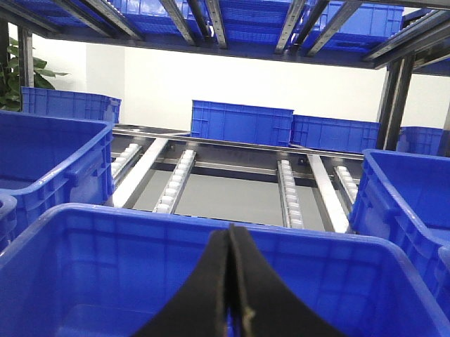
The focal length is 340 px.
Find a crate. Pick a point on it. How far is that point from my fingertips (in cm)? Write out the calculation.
Where the fingertips would meet: at (229, 254), depth ≈ 11.7 cm
Crate: at (261, 126), depth ≈ 130.3 cm
Ahead = object depth − fingertip depth = 130.3 − 11.7 = 118.6 cm
Right of the fingertips ≈ 12.9 cm
Down from the fingertips ≈ -16.6 cm
Total distance = √(ahead² + right² + down²) = √(118.6² + 12.9² + (-16.6)²) = 120.4 cm
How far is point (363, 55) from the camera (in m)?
1.64
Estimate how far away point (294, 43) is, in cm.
164.2
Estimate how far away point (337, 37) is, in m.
1.43
